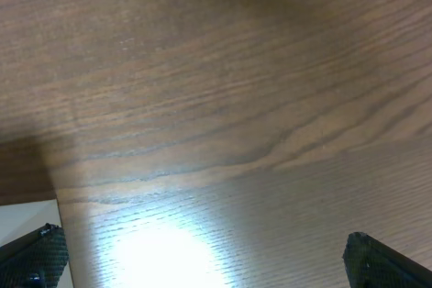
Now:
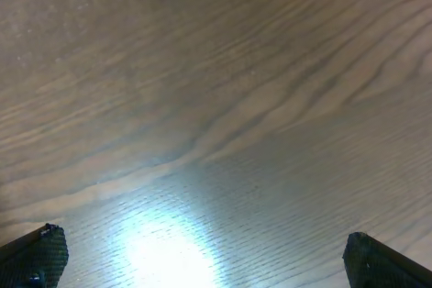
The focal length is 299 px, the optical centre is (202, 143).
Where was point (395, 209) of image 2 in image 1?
out of view
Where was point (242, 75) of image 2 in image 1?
[327, 91]
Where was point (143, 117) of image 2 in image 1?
[228, 117]
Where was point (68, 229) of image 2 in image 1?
[132, 216]
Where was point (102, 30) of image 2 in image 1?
[205, 28]
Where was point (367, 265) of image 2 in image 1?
on the gripper
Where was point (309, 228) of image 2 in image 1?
hidden
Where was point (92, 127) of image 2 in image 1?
[177, 118]
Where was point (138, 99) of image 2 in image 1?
[227, 98]
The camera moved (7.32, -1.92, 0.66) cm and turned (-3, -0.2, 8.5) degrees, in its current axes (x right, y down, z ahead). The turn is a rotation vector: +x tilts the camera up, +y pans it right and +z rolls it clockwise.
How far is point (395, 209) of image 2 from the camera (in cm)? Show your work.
In image 1: out of view, so can't triangulate
Estimated depth ≈ 30.1 cm
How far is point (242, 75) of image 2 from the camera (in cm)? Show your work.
In image 1: (327, 91)
Lens distortion: small
With the camera's turn undone = (327, 91) rotated by (3, 0.2, -8.5) degrees = (319, 56)
Disparity in x = 319 − 242 = 77 px
Pixels from centre = 319 − 202 = 117 px
Depth = (focal length × move right − pixels from centre × move ahead) ÷ disparity = (299 × 7.32 − 117 × 0.66) ÷ 77 = (2188.68 − 77.22) ÷ 77 = 2111.46 ÷ 77 = 27.4 cm
